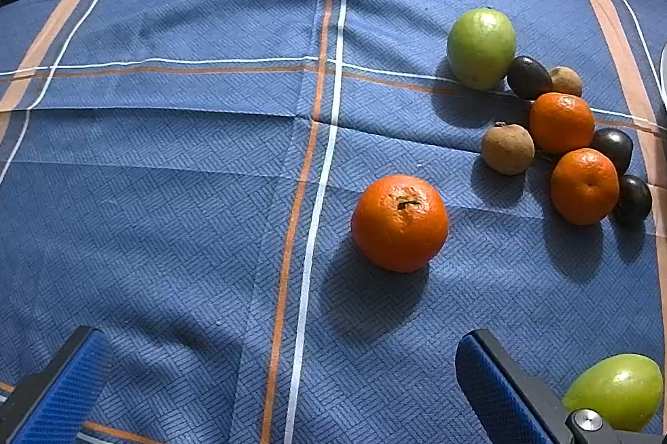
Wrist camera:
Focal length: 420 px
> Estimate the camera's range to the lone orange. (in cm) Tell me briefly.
About 15.5 centimeters from the camera.
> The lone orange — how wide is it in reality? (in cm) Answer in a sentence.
I'd estimate 3.9 centimeters.
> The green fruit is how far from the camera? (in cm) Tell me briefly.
Roughly 11.3 centimeters from the viewpoint.
